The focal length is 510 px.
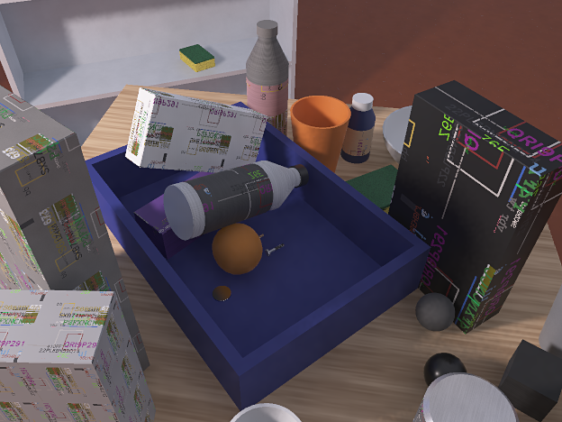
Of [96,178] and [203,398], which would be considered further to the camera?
[96,178]

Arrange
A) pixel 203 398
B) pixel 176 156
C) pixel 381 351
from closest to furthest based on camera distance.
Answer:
pixel 203 398 < pixel 381 351 < pixel 176 156

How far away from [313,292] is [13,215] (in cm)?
36.7

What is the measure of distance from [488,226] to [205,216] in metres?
0.29

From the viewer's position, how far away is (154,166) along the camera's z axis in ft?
1.99

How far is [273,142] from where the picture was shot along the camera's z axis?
2.399 feet

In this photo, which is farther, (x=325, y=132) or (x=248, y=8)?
(x=248, y=8)

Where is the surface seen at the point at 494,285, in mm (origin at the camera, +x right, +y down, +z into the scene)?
(219, 77, 522)

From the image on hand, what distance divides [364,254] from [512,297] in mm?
184

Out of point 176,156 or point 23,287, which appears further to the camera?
point 176,156

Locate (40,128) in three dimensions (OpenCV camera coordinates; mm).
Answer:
(-160, -55, 336)

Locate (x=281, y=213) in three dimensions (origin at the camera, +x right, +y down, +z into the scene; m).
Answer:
(0.001, 0.003, 0.709)

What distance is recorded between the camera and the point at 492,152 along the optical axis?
0.45 metres

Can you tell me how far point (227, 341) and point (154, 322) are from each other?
0.14 meters

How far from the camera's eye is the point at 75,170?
0.35 meters

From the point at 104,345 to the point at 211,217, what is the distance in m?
0.23

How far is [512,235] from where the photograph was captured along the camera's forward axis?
46.3 cm

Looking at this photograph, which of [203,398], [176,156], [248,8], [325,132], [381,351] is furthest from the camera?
[248,8]

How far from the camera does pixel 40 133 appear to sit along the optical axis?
1.092 ft

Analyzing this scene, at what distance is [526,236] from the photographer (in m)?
0.48

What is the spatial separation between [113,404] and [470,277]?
1.204ft

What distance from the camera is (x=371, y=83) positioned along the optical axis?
7.256ft

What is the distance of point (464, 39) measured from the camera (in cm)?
254.2
